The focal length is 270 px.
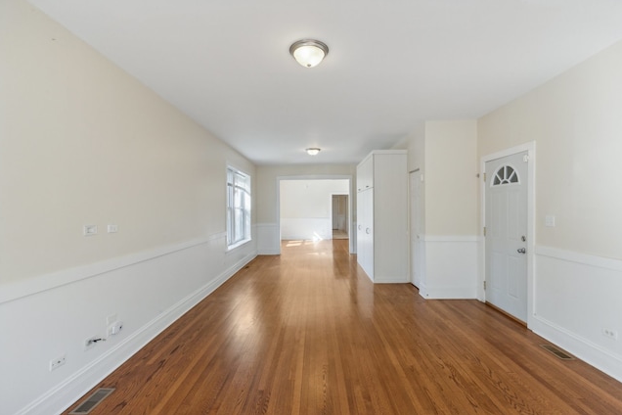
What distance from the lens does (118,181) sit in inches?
95.0

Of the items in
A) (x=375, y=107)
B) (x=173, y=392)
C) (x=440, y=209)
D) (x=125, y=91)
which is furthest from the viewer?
(x=440, y=209)

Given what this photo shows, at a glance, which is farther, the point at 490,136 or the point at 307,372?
the point at 490,136

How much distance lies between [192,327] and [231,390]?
132 centimetres

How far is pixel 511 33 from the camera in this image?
2.00 meters

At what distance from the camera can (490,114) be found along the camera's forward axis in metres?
3.67

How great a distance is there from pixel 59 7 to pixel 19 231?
1407 millimetres

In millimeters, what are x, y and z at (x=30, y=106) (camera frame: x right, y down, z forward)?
(-1720, -622, 1681)

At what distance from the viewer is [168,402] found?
75.6 inches

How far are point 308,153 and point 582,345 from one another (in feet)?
16.5

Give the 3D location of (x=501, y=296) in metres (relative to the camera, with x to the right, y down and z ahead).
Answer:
(2.48, 1.15, 3.58)

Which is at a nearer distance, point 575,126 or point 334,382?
point 334,382

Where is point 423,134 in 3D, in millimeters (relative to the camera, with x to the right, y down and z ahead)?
(1682, -1085, 4071)

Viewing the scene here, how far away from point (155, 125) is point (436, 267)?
13.5 ft

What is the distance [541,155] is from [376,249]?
2756mm

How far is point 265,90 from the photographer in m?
2.90

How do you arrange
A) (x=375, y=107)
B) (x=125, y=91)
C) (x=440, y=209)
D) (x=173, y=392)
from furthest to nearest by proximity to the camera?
(x=440, y=209)
(x=375, y=107)
(x=125, y=91)
(x=173, y=392)

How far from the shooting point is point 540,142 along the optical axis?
291 centimetres

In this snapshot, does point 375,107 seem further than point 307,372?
Yes

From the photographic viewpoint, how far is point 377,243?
4993 mm

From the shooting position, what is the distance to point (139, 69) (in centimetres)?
246

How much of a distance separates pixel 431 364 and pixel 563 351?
1.35 metres

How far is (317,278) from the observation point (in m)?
5.29
